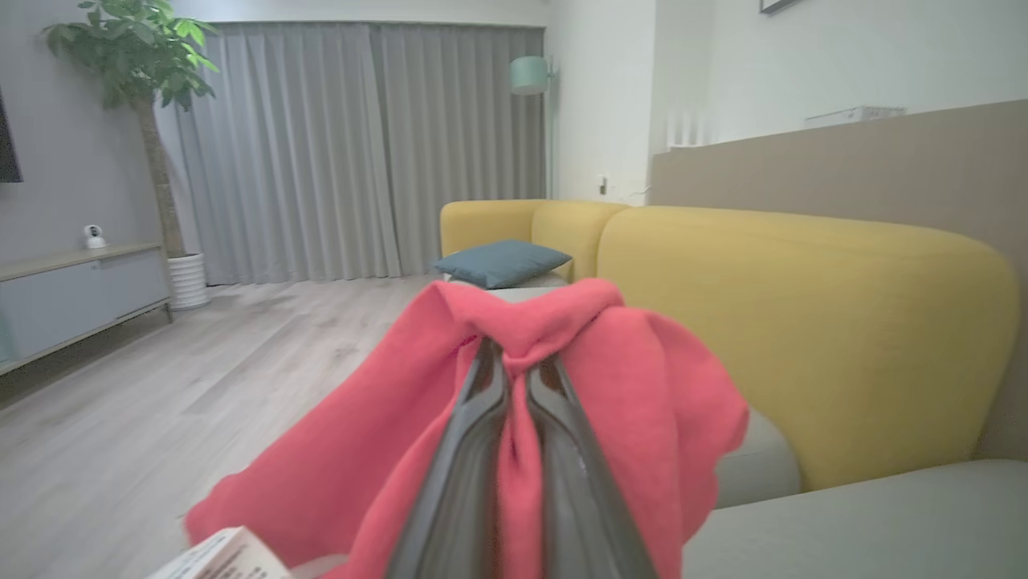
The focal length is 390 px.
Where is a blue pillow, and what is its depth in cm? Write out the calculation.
Pixel: (503, 260)
Edge pixels: (449, 275), (563, 253)
Size in pixels = sqrt((563 - 449)**2 + (275 - 253)**2) = 116 px
Physical size ~ 52.8 cm
Depth = focal length * physical size / size in pixels = 390 * 52.8 / 116 = 177.5 cm
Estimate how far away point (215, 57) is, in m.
2.960
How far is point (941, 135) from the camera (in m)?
0.692
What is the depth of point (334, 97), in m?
3.179
